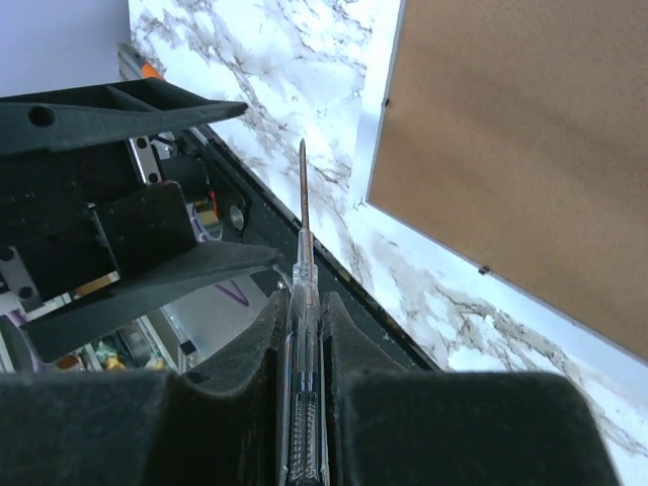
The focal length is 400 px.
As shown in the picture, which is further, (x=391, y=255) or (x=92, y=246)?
(x=391, y=255)

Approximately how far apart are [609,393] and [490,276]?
0.096m

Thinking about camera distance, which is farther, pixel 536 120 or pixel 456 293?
pixel 456 293

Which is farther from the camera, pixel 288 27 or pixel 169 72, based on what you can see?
pixel 169 72

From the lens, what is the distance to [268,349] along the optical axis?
0.290ft

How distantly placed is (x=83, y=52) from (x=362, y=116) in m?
0.558

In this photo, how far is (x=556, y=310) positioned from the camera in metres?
0.213

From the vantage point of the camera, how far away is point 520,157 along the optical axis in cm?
20.3

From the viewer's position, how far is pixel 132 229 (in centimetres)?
21.6

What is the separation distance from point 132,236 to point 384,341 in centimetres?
24.2

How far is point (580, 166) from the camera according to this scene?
0.184 meters

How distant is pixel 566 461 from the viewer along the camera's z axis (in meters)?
0.029

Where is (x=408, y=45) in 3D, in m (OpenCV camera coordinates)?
(0.047, -0.116, 0.228)

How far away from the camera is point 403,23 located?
0.226 metres

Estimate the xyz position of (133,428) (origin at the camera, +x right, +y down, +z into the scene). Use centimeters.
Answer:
(-1.6, 1.5, 3.2)

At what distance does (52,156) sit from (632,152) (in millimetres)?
260

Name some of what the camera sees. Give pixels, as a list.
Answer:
- screwdriver (302,254)

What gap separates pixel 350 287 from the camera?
384 millimetres
